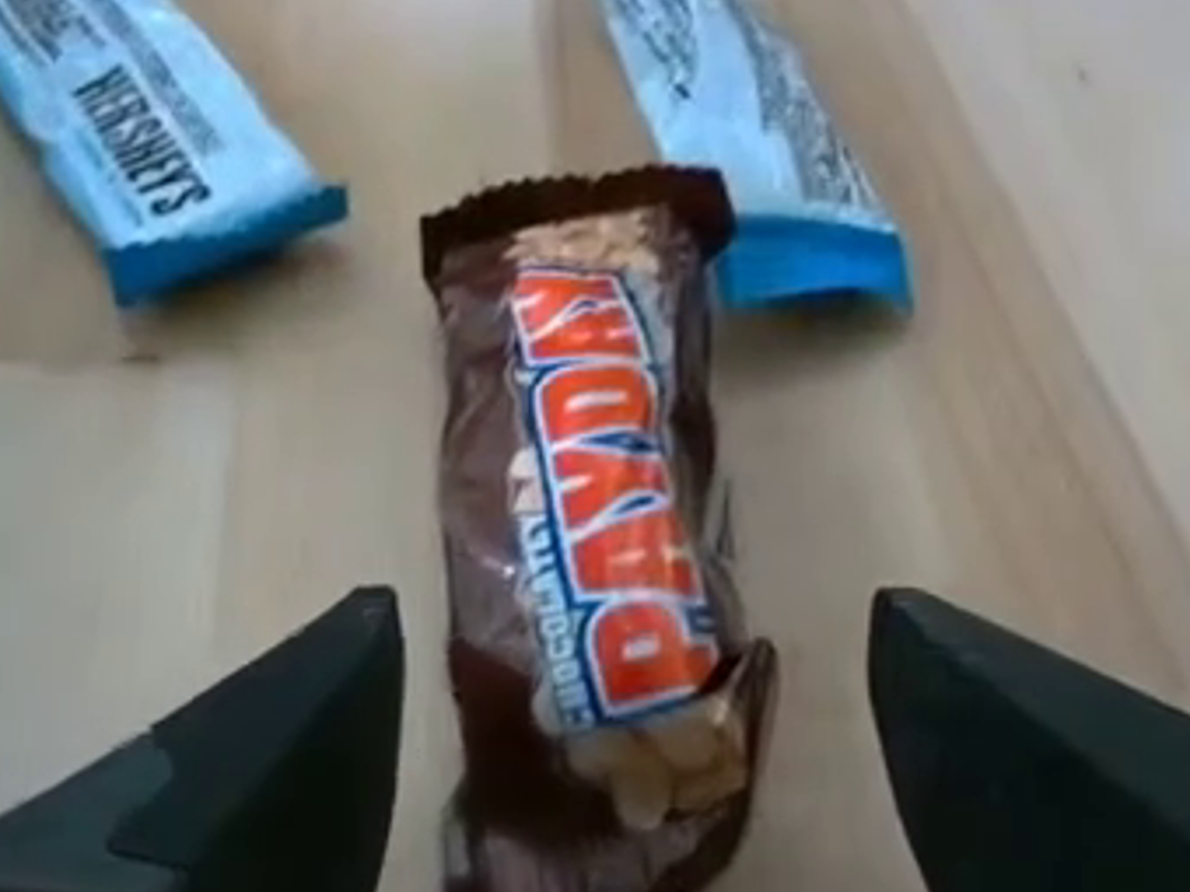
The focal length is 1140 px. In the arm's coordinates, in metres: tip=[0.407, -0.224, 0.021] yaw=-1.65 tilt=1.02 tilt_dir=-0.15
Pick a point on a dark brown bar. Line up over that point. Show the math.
Dark brown bar: pixel (593, 554)
Going straight down, the gripper lands at: (642, 634)
Error right in the image ≈ -0.005 m
Error up in the image ≈ 0.006 m
Image right, in the arm's axes = (cos(yaw), sin(yaw)) = (cos(-1.65), sin(-1.65)) = (-0.079, -0.997)
Image up, in the arm's axes = (-sin(yaw), cos(yaw)) = (0.997, -0.079)
Move = error right × image right + error up × image up = -0.005 × (-0.079, -0.997) + 0.006 × (0.997, -0.079) = (0.006, 0.005) m
Target = tip + move = (0.407, -0.224) + (0.006, 0.005) = (0.413, -0.219) m
Distance to move = √(0.006² + 0.005²) = 0.008 m
Lined up to begin with (within 0.02 m)? 0.008 < 0.02, so yes
